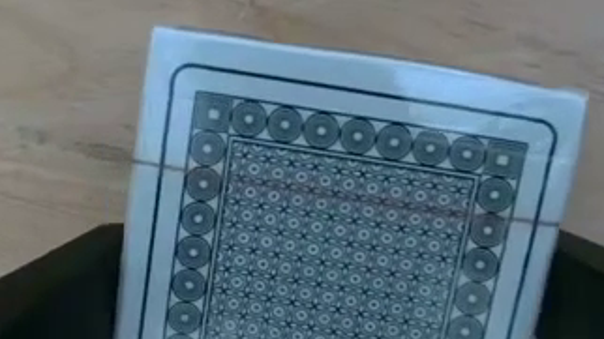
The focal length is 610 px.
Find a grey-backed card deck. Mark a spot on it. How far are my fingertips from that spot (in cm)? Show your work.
Where the fingertips would meet: pixel (320, 247), depth ≈ 10.9 cm
Grey-backed card deck: pixel (353, 184), depth ≈ 9.4 cm
Forward = object depth - fingertip depth = 9.4 - 10.9 = -1.5 cm
Right of the fingertips ≈ 0.4 cm
Down from the fingertips ≈ -1.2 cm
Total distance = √(forward² + right² + down²) = √((-1.5)² + 0.4² + (-1.2)²) = 2.0 cm
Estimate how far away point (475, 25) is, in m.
0.109
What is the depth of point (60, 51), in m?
0.113
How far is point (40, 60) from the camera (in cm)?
11.3
